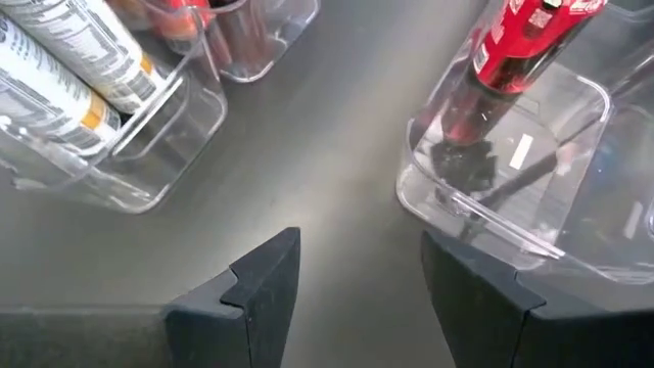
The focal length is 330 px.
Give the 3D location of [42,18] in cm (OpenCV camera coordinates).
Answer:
(-19.2, -11.3, 21.9)

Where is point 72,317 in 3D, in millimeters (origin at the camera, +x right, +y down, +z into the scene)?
(-28, 14, 35)

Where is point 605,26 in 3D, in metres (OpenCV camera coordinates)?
(0.315, -0.185, 0.375)

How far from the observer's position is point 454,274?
0.271 ft

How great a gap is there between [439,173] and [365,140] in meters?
0.080

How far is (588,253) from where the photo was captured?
11.71 inches

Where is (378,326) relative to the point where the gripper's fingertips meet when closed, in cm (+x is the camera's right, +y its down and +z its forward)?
(3.1, 9.9, 17.1)

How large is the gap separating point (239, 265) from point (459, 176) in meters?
0.287

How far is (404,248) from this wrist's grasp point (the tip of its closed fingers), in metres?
0.202

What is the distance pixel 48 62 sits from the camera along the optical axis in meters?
0.243

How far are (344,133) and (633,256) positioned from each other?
287 millimetres

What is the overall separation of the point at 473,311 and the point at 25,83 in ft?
1.023

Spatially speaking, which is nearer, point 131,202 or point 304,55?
point 131,202

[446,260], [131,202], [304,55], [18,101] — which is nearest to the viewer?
[446,260]

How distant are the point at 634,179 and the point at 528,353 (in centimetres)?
37.1

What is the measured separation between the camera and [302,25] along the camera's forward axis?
0.377 meters

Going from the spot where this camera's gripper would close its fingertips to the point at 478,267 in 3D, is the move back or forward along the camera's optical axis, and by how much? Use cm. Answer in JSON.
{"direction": "back", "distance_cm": 3.4}

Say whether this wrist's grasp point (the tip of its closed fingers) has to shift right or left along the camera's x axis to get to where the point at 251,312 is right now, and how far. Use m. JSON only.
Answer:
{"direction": "left", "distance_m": 0.025}

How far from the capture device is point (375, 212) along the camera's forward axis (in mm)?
311

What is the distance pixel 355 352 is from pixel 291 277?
8.50 inches

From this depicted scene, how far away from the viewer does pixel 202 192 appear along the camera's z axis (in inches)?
12.54

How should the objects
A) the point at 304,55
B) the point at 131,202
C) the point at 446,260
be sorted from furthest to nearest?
the point at 304,55 > the point at 131,202 > the point at 446,260

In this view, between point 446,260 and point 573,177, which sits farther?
point 573,177

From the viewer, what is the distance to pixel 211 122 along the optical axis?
32.7 cm

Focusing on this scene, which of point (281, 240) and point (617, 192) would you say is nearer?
point (281, 240)

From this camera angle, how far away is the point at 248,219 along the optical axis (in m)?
0.310

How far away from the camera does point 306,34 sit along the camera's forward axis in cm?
37.5
